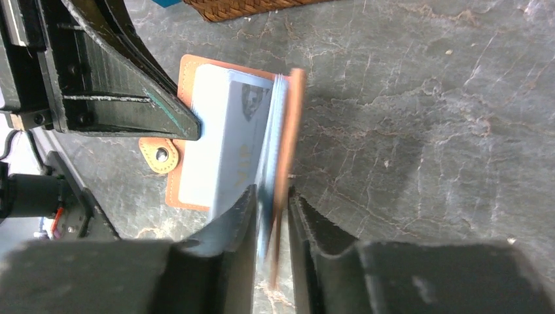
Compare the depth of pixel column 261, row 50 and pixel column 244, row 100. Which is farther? Pixel column 261, row 50.
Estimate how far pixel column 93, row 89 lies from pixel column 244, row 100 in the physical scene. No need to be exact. Roughly 10cm.
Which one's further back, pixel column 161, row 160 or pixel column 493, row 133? Pixel column 161, row 160.
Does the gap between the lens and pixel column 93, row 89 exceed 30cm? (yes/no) No.
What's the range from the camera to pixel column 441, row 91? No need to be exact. Roughly 17cm.
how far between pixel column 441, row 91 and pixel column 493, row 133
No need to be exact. Roughly 4cm.
